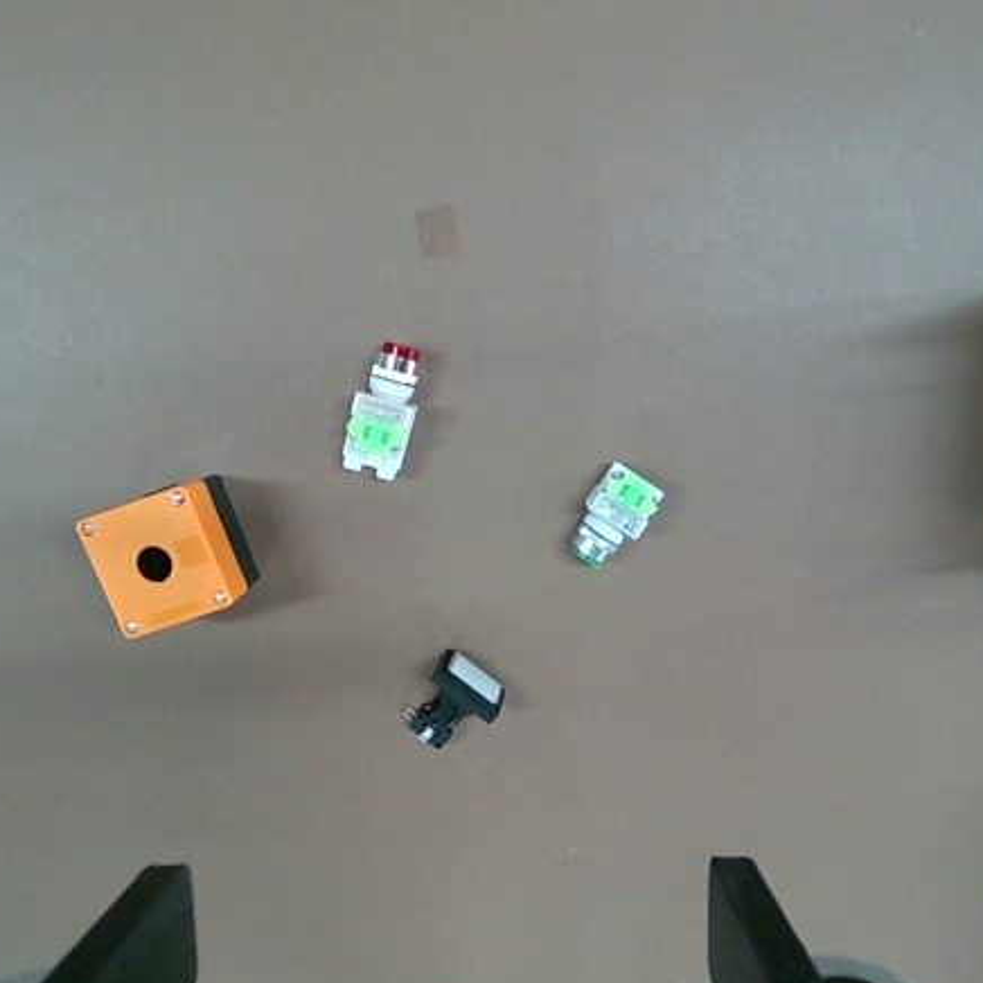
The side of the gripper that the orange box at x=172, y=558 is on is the left.
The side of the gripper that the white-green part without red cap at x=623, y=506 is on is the right.
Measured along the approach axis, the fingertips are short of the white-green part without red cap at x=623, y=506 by 0.392 m.
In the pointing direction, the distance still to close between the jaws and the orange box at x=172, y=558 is 0.357 m.
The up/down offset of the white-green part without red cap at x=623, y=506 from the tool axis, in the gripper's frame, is 0.056 m up.
